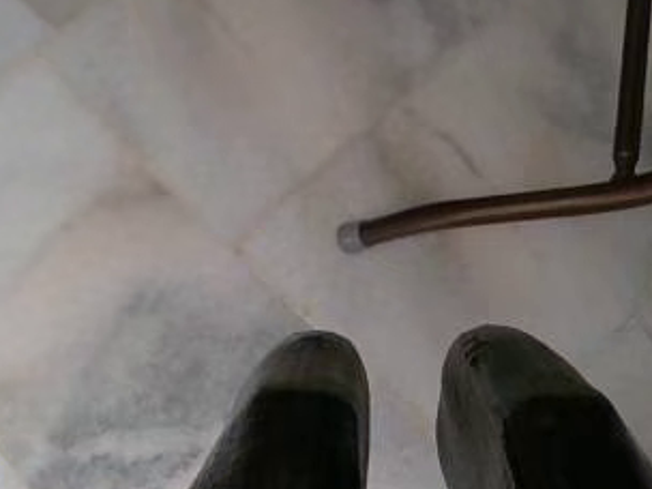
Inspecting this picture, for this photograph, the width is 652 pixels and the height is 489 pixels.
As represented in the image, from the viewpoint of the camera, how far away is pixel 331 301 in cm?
75.8

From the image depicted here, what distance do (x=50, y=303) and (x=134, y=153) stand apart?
0.159m

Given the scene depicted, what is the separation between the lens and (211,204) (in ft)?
2.609

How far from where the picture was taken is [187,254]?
2.551 feet

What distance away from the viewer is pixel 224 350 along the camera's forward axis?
0.743 m

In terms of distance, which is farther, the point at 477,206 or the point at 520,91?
the point at 520,91

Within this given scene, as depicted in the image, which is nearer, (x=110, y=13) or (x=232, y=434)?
(x=232, y=434)

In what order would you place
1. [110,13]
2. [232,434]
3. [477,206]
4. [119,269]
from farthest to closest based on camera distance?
1. [110,13]
2. [119,269]
3. [477,206]
4. [232,434]

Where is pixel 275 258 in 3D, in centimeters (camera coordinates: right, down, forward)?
(-4.5, 1.4, 77.4)

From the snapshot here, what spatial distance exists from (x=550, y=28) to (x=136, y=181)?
1.395ft

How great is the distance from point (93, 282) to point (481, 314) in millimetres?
341

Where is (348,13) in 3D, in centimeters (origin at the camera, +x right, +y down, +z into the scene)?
(2.2, -22.5, 87.1)

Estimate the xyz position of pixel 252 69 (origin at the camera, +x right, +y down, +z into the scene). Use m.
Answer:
(-0.072, -0.166, 0.849)

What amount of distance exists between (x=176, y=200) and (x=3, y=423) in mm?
244

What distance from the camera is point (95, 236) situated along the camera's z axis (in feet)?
2.579

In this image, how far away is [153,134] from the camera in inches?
32.44

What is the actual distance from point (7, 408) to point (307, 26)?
45.2 cm

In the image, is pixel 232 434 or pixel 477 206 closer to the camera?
pixel 232 434

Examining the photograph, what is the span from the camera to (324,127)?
823 mm

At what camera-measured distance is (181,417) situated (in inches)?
28.46

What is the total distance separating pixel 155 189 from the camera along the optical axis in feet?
2.632

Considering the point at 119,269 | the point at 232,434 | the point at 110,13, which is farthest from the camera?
the point at 110,13

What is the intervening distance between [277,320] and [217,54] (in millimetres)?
277
